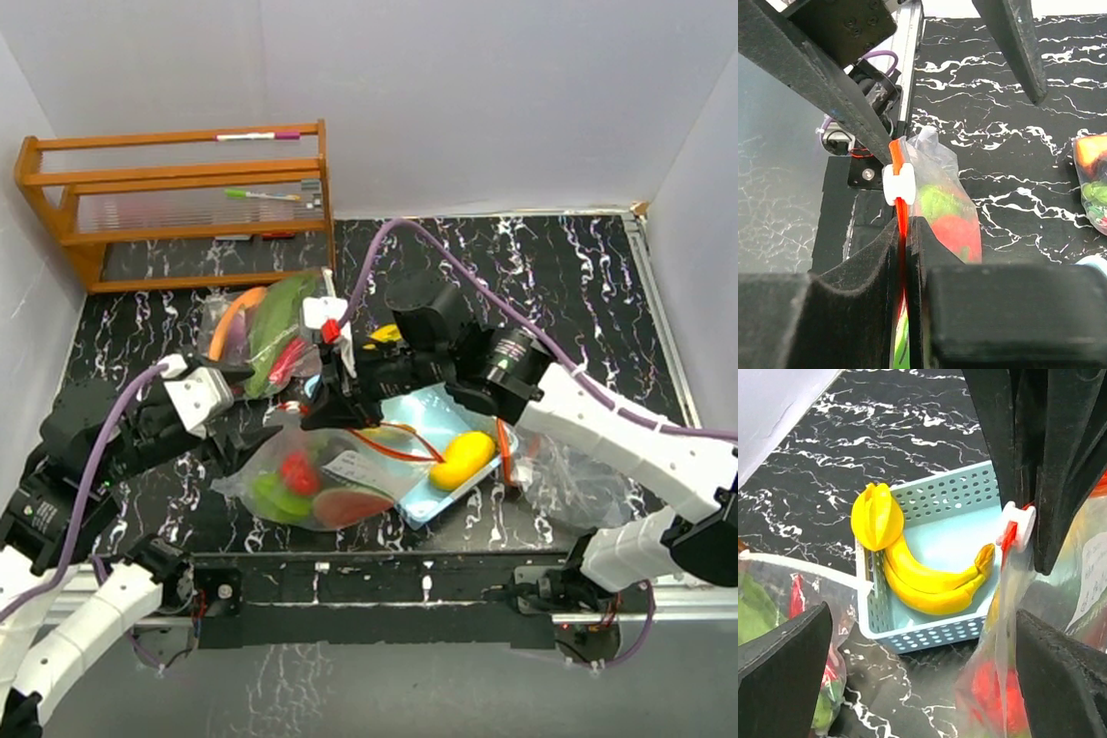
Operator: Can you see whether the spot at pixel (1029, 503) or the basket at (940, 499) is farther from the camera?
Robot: The basket at (940, 499).
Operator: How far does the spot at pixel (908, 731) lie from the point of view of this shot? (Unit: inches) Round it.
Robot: Roughly 16 inches.
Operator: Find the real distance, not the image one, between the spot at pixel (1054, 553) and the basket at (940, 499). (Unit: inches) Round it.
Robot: Roughly 15 inches.
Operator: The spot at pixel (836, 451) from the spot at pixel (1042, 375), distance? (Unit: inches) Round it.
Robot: Roughly 24 inches.
